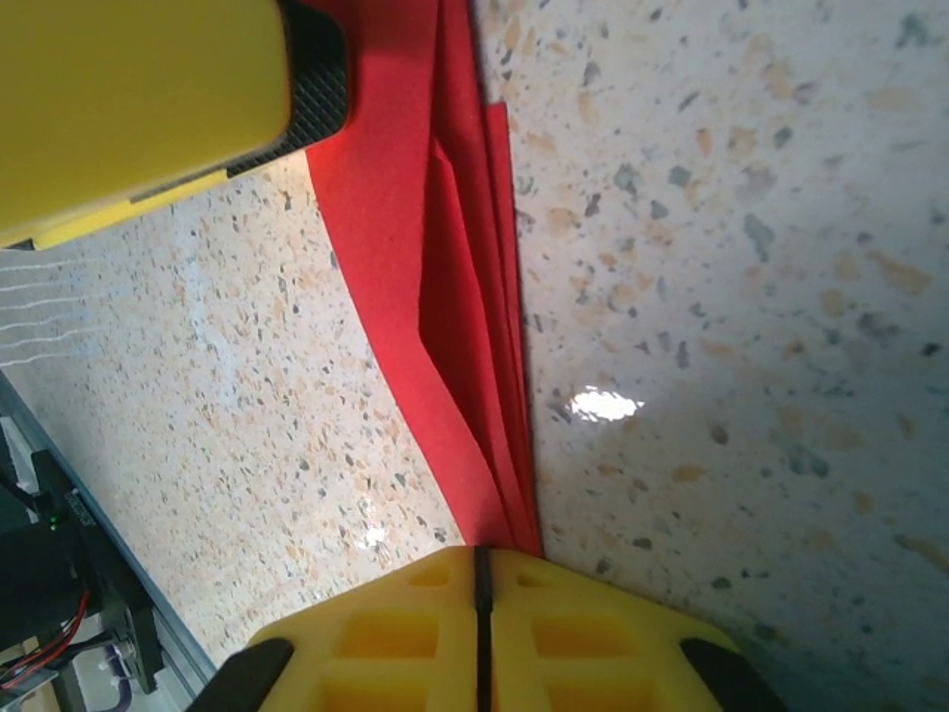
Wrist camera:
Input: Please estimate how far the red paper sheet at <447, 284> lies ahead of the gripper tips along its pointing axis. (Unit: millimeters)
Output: around 10 mm
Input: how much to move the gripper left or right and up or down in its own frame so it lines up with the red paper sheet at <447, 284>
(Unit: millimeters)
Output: 6 mm left, then 46 mm up
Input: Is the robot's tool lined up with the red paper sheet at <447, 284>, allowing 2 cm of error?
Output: no
